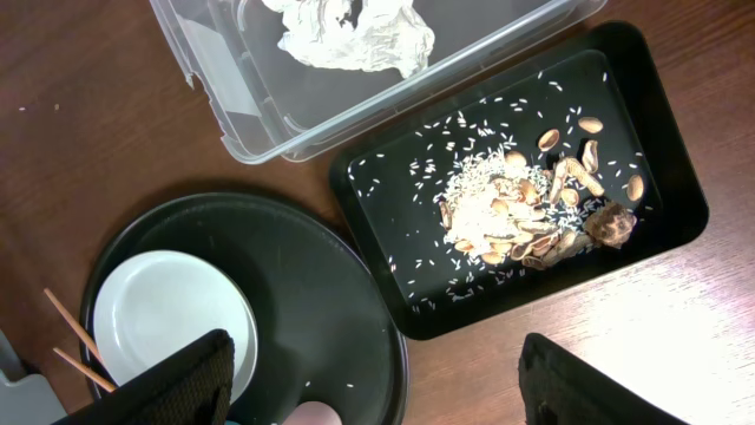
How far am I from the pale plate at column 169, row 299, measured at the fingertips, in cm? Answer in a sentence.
The distance from the fingertips to the pale plate at column 169, row 299 is 39.4 centimetres.
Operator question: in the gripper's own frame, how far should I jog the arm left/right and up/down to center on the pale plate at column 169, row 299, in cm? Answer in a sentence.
In the gripper's frame, pointing the fingers straight at the pale plate at column 169, row 299 calls for a shift of 22.5 centimetres to the left and 18.8 centimetres down.
